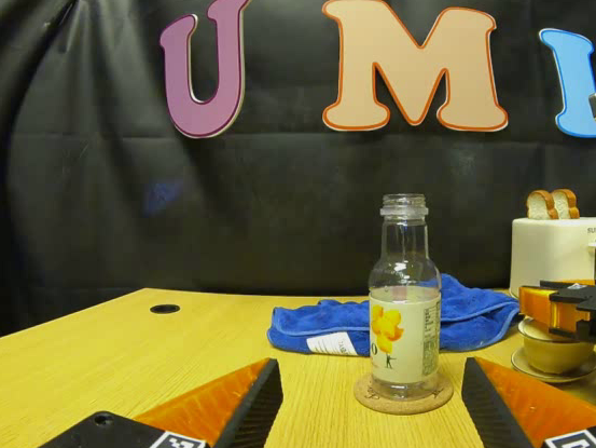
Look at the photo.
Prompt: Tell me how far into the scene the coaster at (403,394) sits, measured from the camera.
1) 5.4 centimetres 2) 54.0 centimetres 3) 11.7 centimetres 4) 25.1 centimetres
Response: 4

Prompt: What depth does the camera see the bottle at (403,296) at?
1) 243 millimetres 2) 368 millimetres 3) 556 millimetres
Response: 1

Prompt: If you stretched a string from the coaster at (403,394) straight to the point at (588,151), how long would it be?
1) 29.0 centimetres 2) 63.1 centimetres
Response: 2

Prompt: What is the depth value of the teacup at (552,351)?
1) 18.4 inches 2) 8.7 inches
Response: 2

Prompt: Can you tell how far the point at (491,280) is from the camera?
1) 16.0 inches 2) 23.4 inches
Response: 2

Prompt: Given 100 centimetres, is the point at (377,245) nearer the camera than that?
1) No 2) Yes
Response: 2

